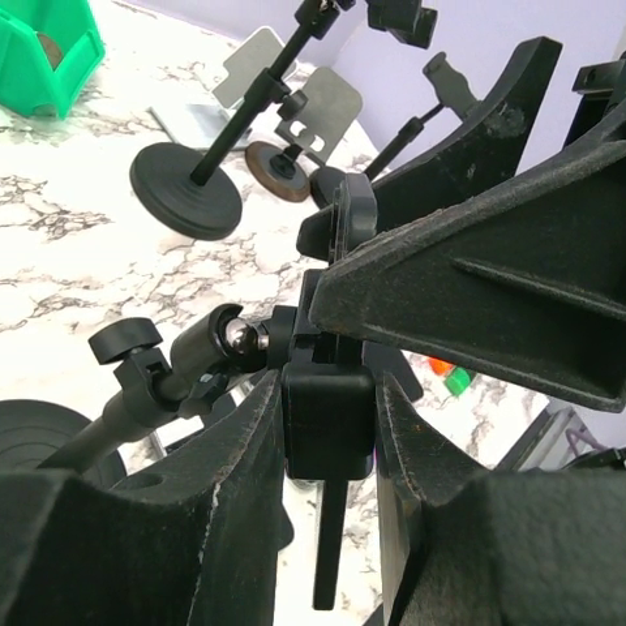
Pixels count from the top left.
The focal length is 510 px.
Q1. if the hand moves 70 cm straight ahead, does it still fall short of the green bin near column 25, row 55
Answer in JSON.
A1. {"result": false}

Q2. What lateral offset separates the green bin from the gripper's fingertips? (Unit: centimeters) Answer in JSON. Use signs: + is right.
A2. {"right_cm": -23.9}

